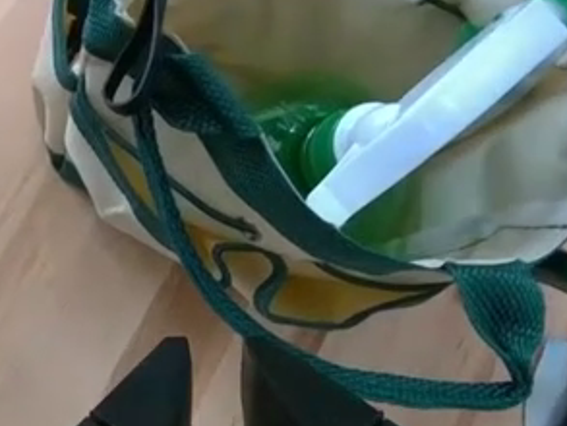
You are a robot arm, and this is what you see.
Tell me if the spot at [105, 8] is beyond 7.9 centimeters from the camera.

yes

